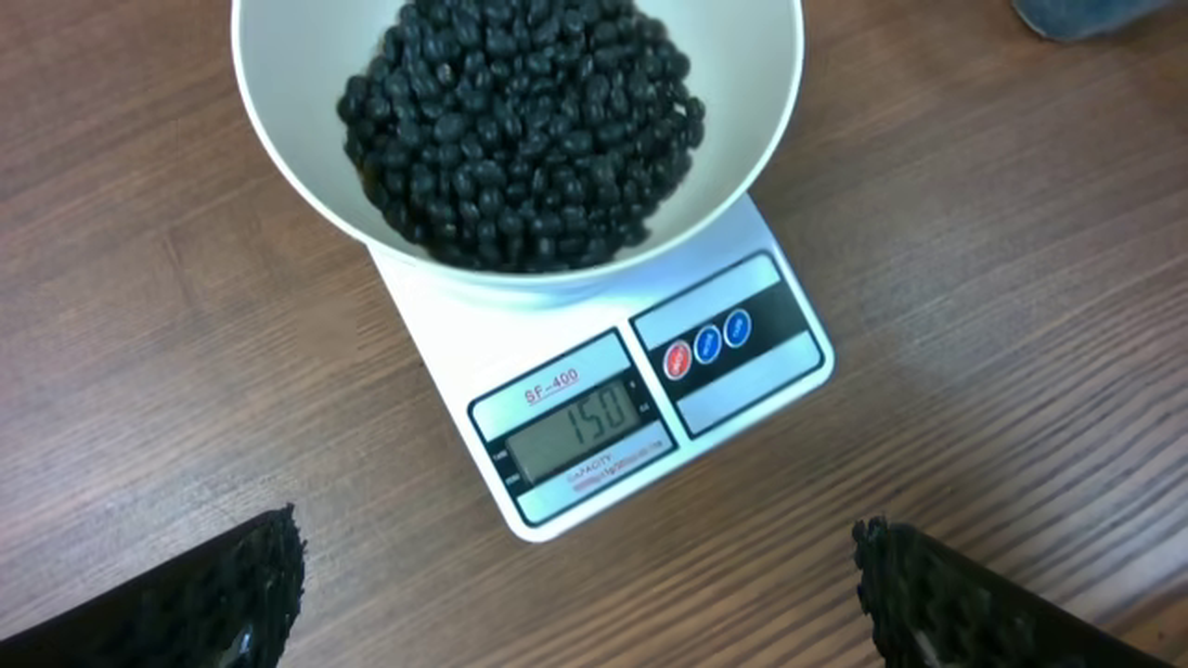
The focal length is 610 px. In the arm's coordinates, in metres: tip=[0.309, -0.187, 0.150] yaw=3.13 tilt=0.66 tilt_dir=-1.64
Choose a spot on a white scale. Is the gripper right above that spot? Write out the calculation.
White scale: at (600, 386)
Going straight down, the gripper lands at: (577, 496)
Gap right in the picture ≈ 0.009 m
Gap up in the picture ≈ 0.042 m
Picture right, in the arm's axes = (cos(yaw), sin(yaw)) = (cos(3.13), sin(3.13)) = (-1.000, 0.012)
Picture up, in the arm's axes = (-sin(yaw), cos(yaw)) = (-0.012, -1.000)
Move = gap right × picture right + gap up × picture up = 0.009 × (-1.000, 0.012) + 0.042 × (-0.012, -1.000) = (-0.010, -0.042) m
Target = tip + move = (0.309, -0.187) + (-0.010, -0.042) = (0.299, -0.229) m
Distance to move = √((-0.010)² + (-0.042)²) = 0.043 m
Lined up (within 0.02 m)? 0.043 ≥ 0.02, so no
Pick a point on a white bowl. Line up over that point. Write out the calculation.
White bowl: at (303, 39)
Going straight down, the gripper lands at: (577, 496)
Gap right in the picture ≈ -0.096 m
Gap up in the picture ≈ 0.150 m
Picture right, in the arm's axes = (cos(yaw), sin(yaw)) = (cos(3.13), sin(3.13)) = (-1.000, 0.012)
Picture up, in the arm's axes = (-sin(yaw), cos(yaw)) = (-0.012, -1.000)
Move = gap right × picture right + gap up × picture up = -0.096 × (-1.000, 0.012) + 0.150 × (-0.012, -1.000) = (0.094, -0.151) m
Target = tip + move = (0.309, -0.187) + (0.094, -0.151) = (0.403, -0.338) m
Distance to move = √(0.094² + (-0.151)²) = 0.178 m
Already lined up (within 0.02 m)? 0.178 ≥ 0.02, so no
